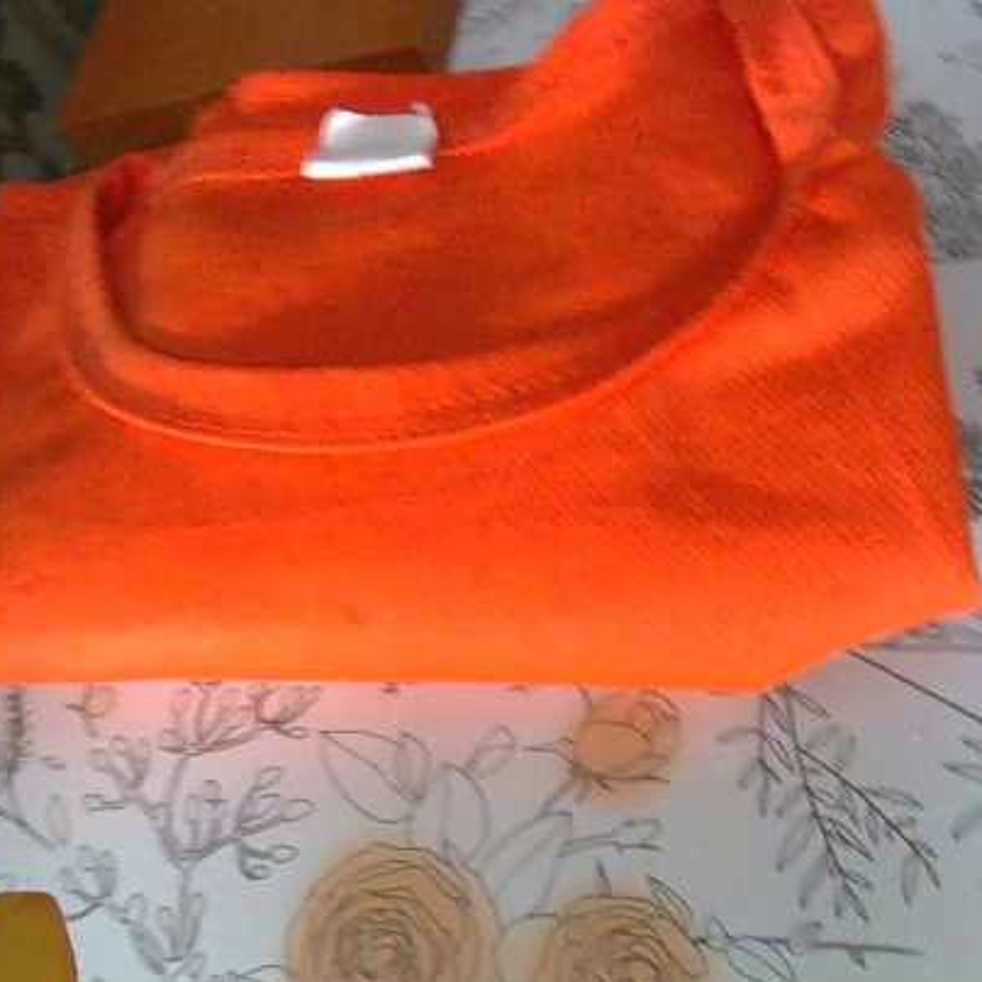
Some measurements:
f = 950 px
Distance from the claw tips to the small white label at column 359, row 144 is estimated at 6.2 inches.
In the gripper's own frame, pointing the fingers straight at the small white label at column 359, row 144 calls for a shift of 1.4 inches to the left and 2.7 inches up.
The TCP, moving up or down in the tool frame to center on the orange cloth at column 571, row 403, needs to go 1.2 inches up.
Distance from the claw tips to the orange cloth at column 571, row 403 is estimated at 3.5 inches.
